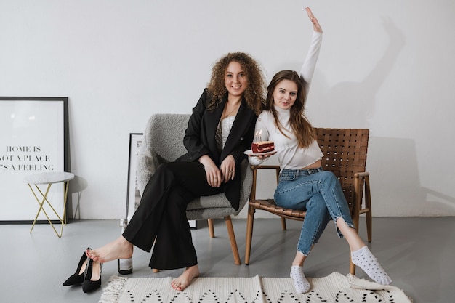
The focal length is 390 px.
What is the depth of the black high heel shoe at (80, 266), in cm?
211.5
